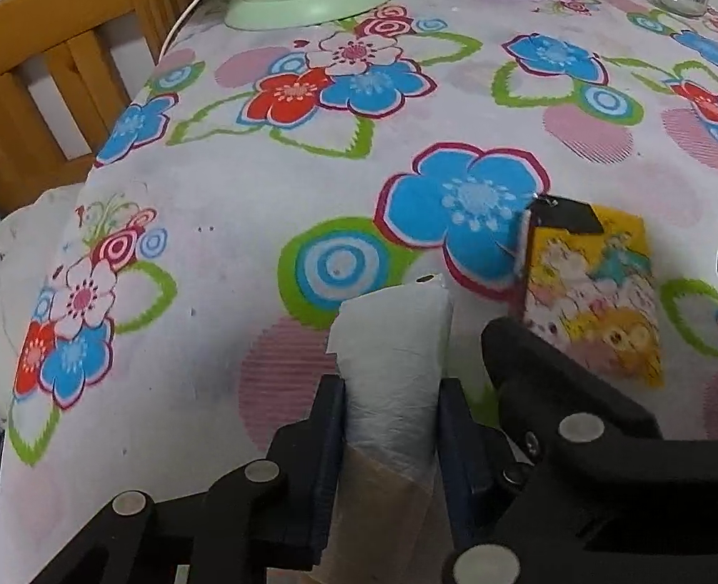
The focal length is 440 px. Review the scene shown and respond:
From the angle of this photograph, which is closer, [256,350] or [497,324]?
[497,324]

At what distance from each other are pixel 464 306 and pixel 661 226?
0.108 meters

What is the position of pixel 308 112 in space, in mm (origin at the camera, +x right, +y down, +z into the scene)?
(-31, -104, 242)

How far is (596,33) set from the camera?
29.5 cm

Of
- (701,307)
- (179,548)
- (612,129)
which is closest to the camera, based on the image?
(179,548)

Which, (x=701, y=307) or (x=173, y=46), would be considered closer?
(x=701, y=307)

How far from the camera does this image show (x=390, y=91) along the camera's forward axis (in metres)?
0.249

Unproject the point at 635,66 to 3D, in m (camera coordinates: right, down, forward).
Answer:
(0.211, -0.173, 0.257)

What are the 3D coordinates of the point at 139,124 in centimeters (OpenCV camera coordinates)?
(-15.6, -11.5, 26.6)

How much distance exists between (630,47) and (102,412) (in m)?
0.436

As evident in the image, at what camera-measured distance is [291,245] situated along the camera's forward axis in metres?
0.184

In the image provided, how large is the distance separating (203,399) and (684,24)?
569mm

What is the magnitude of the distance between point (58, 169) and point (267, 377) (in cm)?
67.6

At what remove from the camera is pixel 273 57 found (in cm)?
29.8

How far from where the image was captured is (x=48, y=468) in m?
0.134

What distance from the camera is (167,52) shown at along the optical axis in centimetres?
34.6

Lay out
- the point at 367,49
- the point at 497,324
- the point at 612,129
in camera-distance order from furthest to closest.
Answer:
the point at 367,49
the point at 612,129
the point at 497,324

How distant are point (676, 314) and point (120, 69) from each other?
66.7 cm

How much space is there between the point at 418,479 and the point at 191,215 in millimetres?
163

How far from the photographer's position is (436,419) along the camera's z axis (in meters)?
0.108

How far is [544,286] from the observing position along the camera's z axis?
5.24 inches

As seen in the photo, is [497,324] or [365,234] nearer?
[497,324]

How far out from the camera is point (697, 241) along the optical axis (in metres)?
0.161
